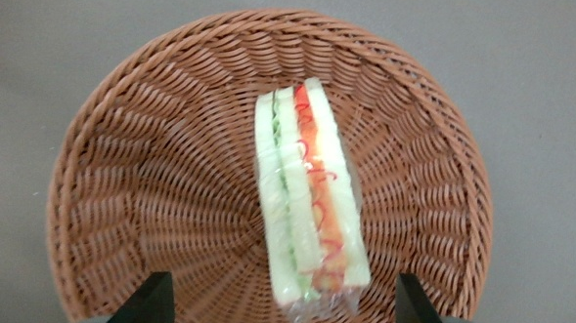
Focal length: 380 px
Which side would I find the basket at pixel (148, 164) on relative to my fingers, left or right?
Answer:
Left
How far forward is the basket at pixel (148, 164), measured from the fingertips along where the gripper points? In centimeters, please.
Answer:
13.0 cm
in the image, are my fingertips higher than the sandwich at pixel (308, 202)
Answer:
No
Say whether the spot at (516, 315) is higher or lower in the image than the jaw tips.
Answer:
Lower
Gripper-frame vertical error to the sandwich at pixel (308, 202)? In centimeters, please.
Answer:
2.4 cm up
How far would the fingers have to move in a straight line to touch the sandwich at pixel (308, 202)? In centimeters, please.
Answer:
4.4 cm
